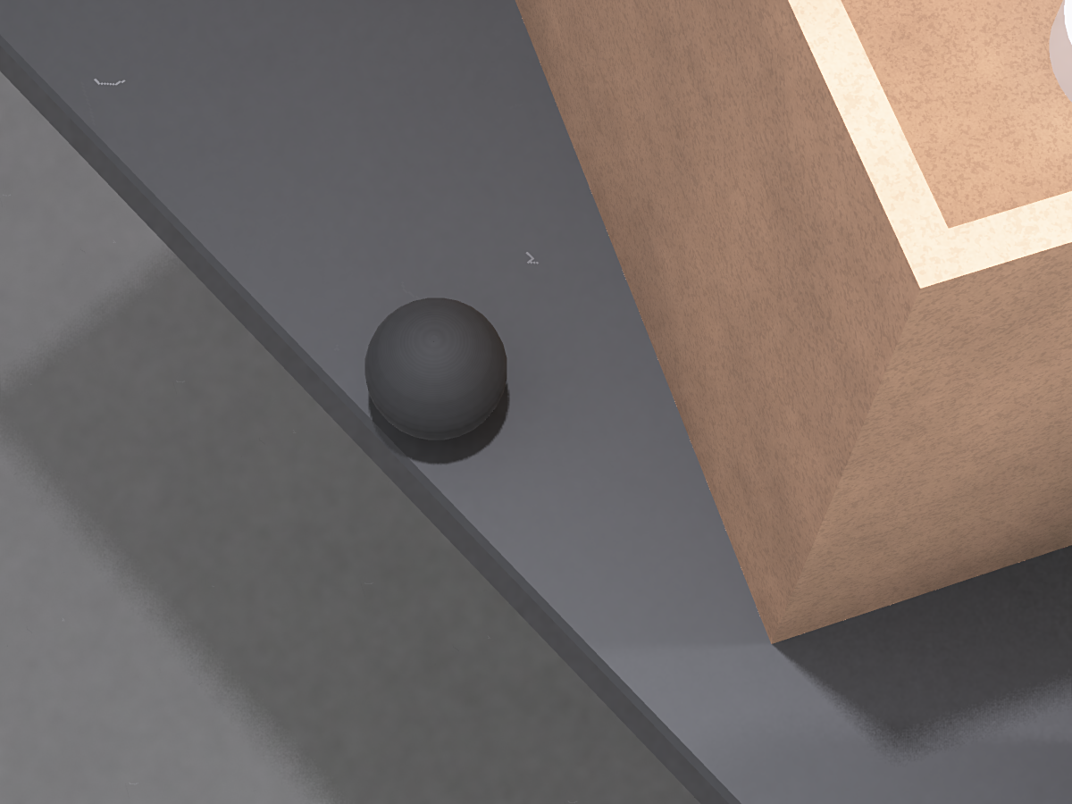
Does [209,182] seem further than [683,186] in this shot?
Yes

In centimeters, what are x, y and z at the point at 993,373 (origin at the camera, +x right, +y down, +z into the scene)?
(9.3, -0.6, 42.0)

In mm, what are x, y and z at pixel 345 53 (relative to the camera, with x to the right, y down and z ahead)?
(-59, -108, 639)

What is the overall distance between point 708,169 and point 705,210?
17mm

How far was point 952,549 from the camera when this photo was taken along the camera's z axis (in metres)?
0.539

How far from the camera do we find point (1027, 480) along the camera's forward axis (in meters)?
0.502

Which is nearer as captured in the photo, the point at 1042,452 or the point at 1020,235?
the point at 1020,235

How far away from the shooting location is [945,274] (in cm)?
36.5

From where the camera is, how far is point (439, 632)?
1298 mm

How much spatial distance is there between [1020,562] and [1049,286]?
0.207 metres

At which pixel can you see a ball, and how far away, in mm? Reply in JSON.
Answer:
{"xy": [436, 368], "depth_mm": 555}

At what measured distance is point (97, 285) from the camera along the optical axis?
1.391m

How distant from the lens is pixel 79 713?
1.274 m

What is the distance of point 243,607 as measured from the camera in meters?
1.303

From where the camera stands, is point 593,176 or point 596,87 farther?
point 593,176

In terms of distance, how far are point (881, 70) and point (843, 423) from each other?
0.231 m

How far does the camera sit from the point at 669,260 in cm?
54.7

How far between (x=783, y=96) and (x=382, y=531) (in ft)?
3.083
